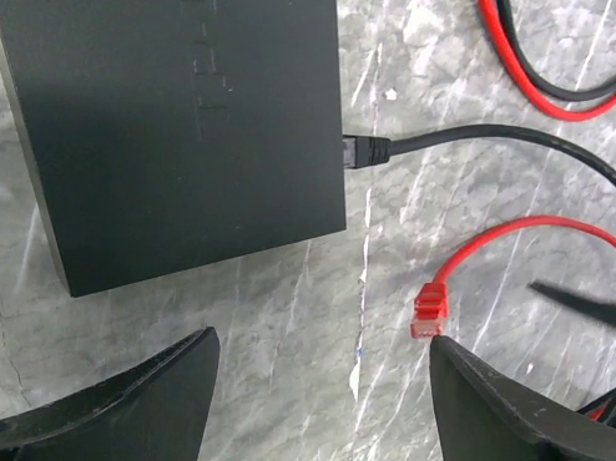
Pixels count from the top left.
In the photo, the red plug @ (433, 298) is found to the right of the gripper.
